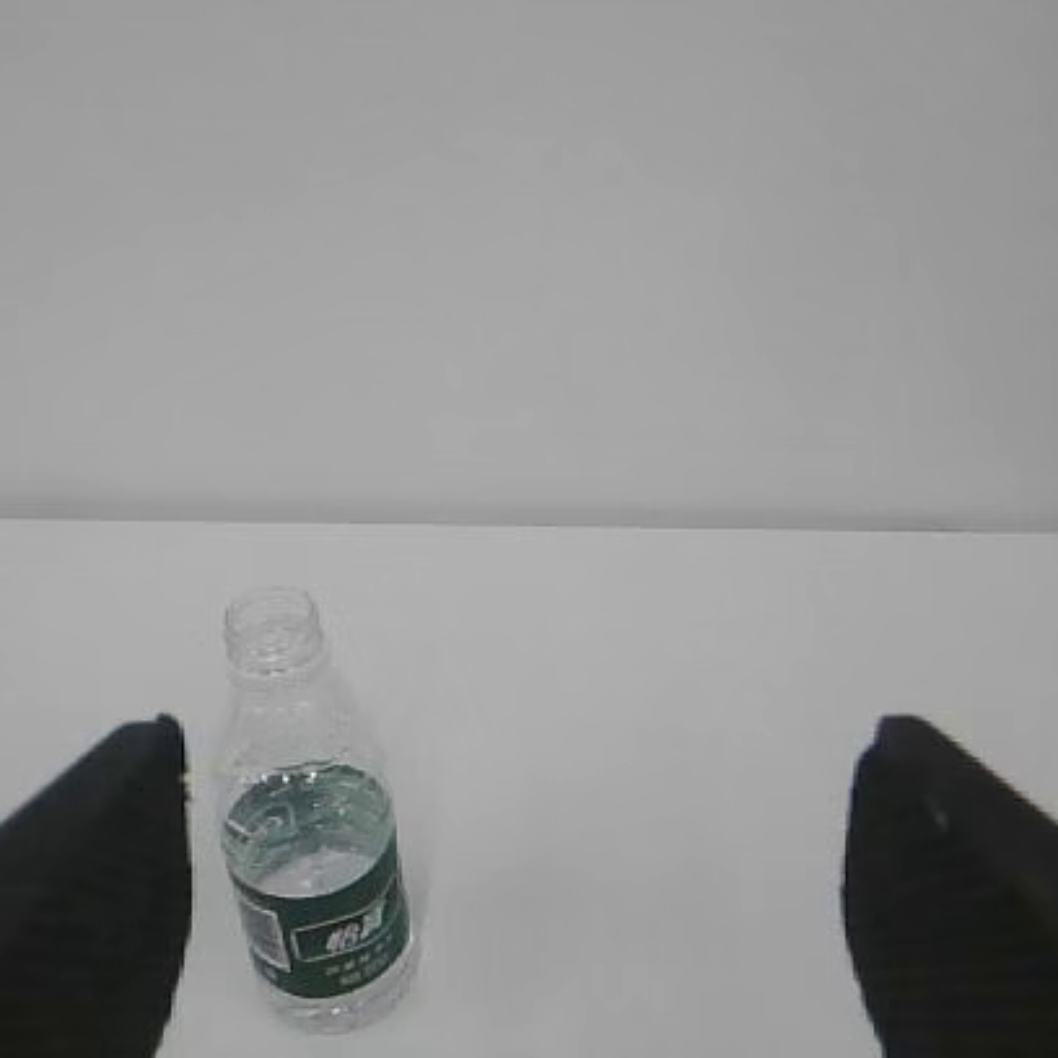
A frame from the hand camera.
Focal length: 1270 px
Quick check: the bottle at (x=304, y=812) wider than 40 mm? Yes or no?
yes
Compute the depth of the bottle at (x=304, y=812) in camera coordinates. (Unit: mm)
410
